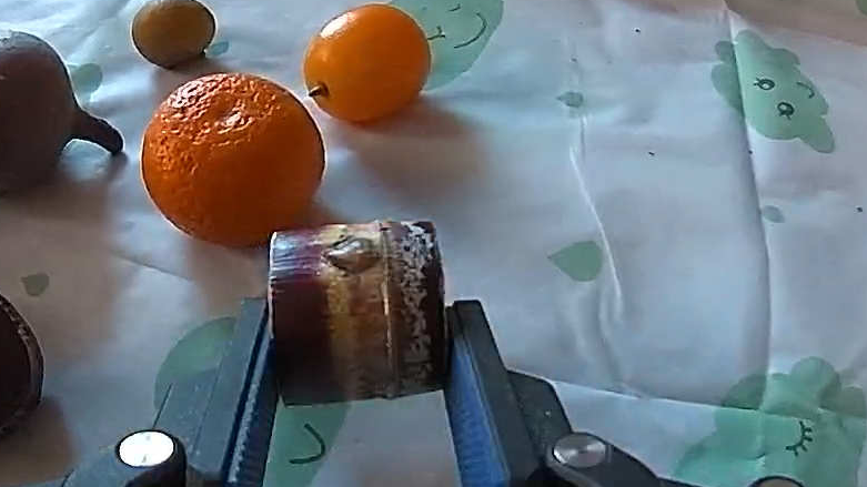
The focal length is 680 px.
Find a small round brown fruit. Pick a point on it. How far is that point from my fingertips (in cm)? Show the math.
Where the fingertips would meet: pixel (360, 331), depth ≈ 12.9 cm
Small round brown fruit: pixel (171, 28), depth ≈ 22.8 cm
Forward = object depth − fingertip depth = 22.8 − 12.9 = 9.9 cm
Right of the fingertips ≈ -6.5 cm
Down from the fingertips ≈ -7.7 cm
Distance = √(forward² + right² + down²) = √(9.9² + (-6.5)² + (-7.7)²) = 14.1 cm
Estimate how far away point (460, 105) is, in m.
0.21
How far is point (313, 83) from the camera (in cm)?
20.3
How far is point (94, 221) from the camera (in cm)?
18.4
